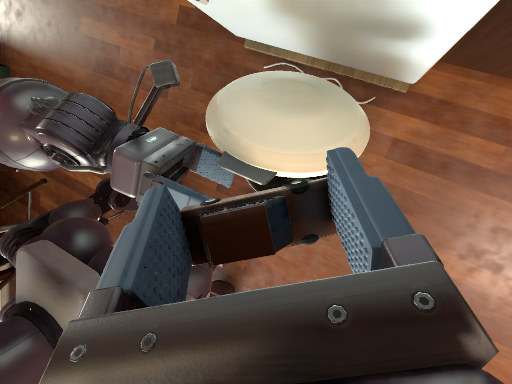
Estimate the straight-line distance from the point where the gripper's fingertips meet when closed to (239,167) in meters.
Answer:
0.214

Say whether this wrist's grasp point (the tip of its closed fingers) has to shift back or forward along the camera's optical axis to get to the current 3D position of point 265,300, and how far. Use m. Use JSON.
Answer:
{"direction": "back", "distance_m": 0.067}

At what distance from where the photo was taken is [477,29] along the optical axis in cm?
42.9

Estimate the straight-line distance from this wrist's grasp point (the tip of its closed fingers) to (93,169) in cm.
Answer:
25.2

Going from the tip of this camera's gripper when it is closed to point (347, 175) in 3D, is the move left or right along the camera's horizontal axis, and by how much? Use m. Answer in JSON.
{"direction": "right", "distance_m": 0.035}

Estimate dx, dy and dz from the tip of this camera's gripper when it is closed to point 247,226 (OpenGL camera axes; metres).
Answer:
(-0.002, -0.012, 0.011)

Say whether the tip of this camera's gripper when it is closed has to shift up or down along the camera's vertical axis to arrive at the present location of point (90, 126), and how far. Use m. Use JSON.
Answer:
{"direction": "up", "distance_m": 0.076}

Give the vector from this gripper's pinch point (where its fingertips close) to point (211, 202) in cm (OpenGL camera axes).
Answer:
(-2.0, -0.2, -0.1)

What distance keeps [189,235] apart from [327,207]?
0.226 feet

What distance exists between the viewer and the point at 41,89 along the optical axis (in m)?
0.342

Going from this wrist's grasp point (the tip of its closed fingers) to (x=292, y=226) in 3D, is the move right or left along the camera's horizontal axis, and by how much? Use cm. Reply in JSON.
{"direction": "right", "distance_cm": 1.9}

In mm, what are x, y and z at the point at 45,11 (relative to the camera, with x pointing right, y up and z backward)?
(-902, 773, -1163)

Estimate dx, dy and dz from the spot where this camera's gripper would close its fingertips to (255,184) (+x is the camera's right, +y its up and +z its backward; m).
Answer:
(0.000, 0.020, -0.471)

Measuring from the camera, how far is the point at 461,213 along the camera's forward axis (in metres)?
0.752

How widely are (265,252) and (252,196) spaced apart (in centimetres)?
2.7

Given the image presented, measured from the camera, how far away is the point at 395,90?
0.746 metres

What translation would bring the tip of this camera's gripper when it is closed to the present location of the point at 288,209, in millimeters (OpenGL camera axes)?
(17, -5, 2)

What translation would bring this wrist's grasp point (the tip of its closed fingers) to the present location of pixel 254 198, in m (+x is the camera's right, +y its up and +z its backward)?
(0.001, 0.000, 0.002)

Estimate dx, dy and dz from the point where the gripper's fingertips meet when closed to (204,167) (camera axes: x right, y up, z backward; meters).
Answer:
(-0.069, 0.037, -0.239)

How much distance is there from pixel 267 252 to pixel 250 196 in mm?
27
